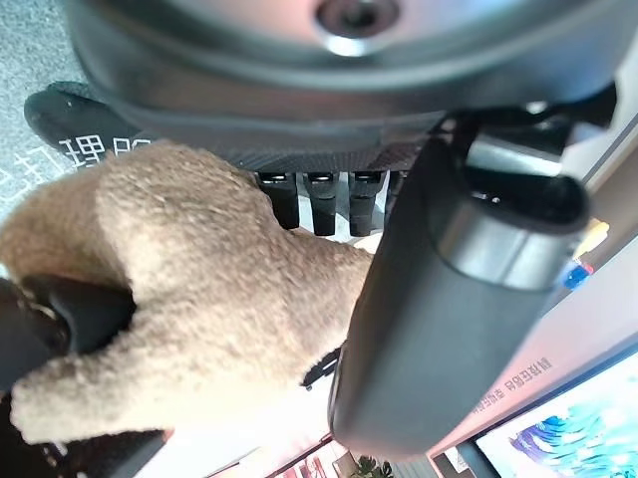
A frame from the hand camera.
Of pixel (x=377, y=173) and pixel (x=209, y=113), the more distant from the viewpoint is pixel (x=377, y=173).
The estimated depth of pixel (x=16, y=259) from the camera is 10.3 cm.
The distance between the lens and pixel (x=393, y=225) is 6.7 cm.
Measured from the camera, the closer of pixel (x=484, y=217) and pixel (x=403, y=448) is pixel (x=484, y=217).
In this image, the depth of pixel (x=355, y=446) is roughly 9.5 cm.
